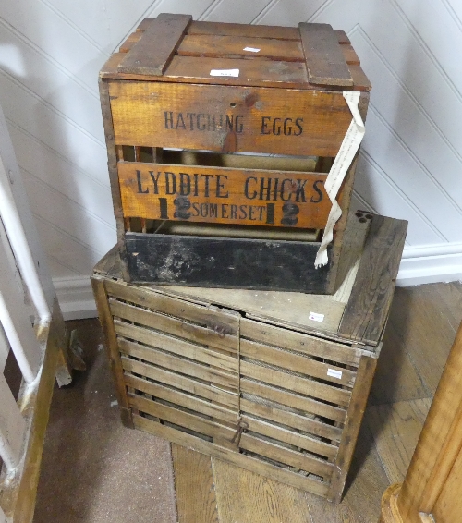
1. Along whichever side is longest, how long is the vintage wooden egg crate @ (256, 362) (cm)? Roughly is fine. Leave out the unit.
46
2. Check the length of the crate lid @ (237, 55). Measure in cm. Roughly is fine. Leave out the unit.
37
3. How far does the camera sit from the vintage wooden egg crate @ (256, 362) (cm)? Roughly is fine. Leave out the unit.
131
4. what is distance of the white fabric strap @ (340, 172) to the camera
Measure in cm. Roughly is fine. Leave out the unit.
115
